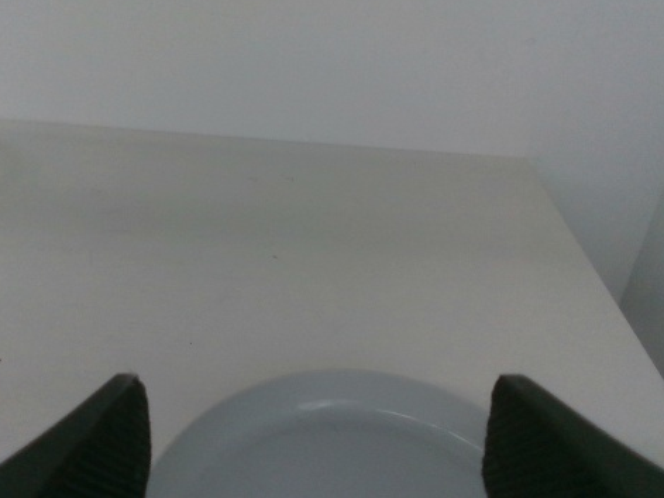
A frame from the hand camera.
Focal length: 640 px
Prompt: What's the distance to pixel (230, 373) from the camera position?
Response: 13.5 in.

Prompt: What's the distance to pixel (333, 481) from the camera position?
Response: 11.2 in.

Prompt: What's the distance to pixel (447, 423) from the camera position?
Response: 12.2 in.

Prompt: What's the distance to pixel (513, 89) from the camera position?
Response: 24.4 in.

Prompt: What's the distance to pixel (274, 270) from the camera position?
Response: 17.2 in.

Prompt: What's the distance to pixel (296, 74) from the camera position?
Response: 24.0 in.

